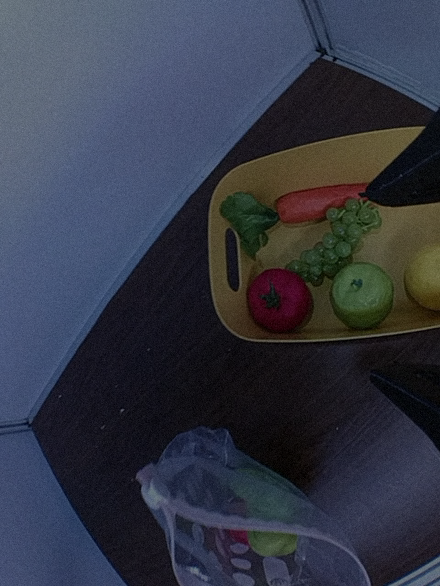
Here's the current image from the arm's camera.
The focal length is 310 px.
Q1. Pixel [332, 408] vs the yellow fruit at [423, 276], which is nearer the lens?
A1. The yellow fruit at [423, 276] is nearer.

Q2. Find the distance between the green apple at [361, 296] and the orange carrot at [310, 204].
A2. It's about 0.142 meters.

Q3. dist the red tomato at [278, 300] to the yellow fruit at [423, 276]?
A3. About 0.170 meters.

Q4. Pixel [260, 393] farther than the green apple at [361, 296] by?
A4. Roughly 0.113 meters farther from the camera.

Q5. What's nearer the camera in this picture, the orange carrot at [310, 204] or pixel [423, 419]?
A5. Pixel [423, 419] is nearer the lens.

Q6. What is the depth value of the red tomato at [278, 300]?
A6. 0.356 meters or so.

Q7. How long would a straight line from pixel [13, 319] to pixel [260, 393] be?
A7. Roughly 0.454 meters.

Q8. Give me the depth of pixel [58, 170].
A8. Close to 0.372 meters.

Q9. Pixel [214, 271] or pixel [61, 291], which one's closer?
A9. The closer one is pixel [214, 271].

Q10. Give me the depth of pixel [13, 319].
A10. Somewhere near 0.489 meters.

